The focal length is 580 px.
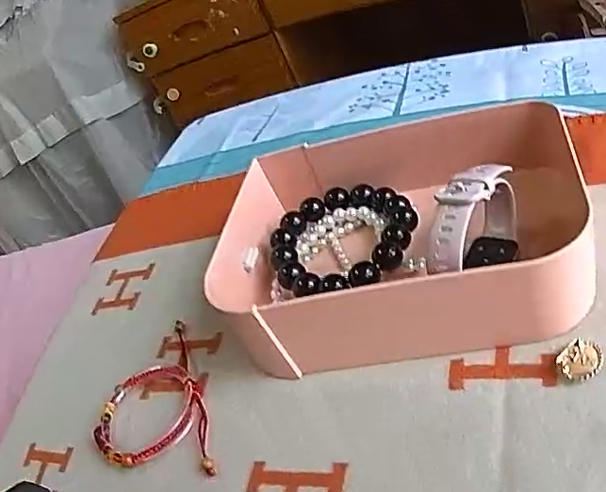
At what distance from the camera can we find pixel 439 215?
233 millimetres

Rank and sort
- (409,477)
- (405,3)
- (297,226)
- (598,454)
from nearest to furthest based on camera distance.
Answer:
1. (598,454)
2. (409,477)
3. (297,226)
4. (405,3)

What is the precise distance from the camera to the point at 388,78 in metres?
0.499

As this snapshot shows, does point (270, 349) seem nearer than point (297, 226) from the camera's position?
Yes

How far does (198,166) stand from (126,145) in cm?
98.5

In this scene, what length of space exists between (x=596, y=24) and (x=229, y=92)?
2.683 ft

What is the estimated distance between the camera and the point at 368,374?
0.256 meters

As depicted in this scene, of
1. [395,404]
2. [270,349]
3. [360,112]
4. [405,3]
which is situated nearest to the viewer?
[395,404]

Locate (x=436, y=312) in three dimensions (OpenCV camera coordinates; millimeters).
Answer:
(54, 26, 229)

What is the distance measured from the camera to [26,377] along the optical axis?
63.6cm

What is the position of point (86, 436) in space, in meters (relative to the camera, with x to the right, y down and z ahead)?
(-0.130, 0.105, 0.309)

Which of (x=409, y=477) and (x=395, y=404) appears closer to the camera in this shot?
(x=409, y=477)

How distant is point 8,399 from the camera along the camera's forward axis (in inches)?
24.58

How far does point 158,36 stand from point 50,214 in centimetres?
62.1

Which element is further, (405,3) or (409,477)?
(405,3)

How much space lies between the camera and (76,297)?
43.5 centimetres

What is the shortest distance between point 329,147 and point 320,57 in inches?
39.82

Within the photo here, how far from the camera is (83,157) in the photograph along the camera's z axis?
55.28 inches

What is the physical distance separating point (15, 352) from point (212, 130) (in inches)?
15.58

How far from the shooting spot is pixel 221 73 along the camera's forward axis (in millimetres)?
1281

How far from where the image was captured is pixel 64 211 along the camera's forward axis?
5.046ft

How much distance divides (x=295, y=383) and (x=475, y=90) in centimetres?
27.8

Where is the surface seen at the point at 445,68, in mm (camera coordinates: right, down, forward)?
(116, -158, 475)
